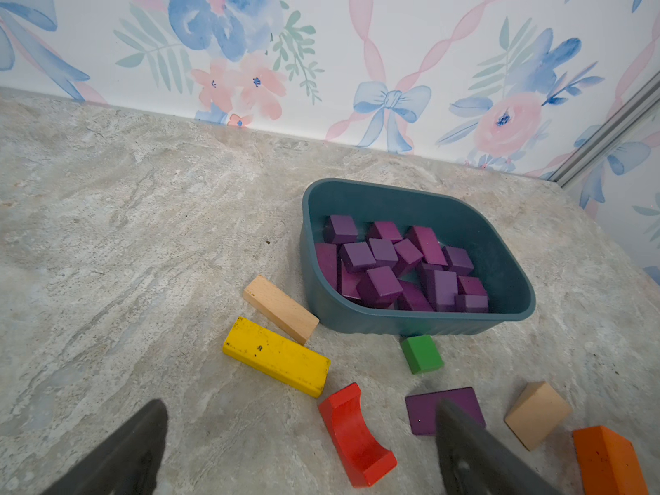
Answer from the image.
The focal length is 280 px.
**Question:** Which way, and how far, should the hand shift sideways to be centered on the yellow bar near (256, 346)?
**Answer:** Left by 3.9 cm.

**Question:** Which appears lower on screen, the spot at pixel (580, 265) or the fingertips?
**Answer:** The fingertips.

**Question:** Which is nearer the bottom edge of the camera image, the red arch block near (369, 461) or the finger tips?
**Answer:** The red arch block near (369, 461).

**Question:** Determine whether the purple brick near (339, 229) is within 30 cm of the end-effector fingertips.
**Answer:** Yes.

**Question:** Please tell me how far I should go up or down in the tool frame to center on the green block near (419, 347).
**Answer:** Down by 11.4 cm.

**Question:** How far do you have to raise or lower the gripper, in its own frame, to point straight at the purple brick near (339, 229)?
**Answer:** Down by 3.6 cm.

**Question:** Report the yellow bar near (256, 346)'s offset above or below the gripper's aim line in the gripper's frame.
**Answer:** Down by 8.5 cm.

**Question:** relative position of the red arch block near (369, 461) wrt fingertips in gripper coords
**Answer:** Right by 4.8 cm / down by 12.5 cm / forward by 5.0 cm.

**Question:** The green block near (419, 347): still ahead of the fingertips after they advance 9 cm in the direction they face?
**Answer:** Yes.

